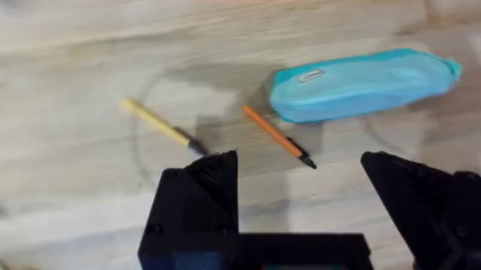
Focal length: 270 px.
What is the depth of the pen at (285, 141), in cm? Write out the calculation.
Real span ≈ 14.5 cm
Edge pixels: (244, 106), (316, 167)
Apparent span = √((316 − 244)² + (167 − 106)²) = 94 px
Depth = focal length × real span ÷ apparent span = 270 × 14.5 ÷ 94 = 41.6 cm
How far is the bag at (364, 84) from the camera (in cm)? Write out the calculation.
Real span ≈ 25.0 cm
Edge pixels: (269, 100), (461, 68)
Apparent span = √((461 − 269)² + (100 − 68)²) = 195 px
Depth = focal length × real span ÷ apparent span = 270 × 25.0 ÷ 195 = 34.6 cm
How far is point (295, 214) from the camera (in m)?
0.437
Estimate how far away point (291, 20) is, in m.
0.395
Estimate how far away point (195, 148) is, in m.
0.404
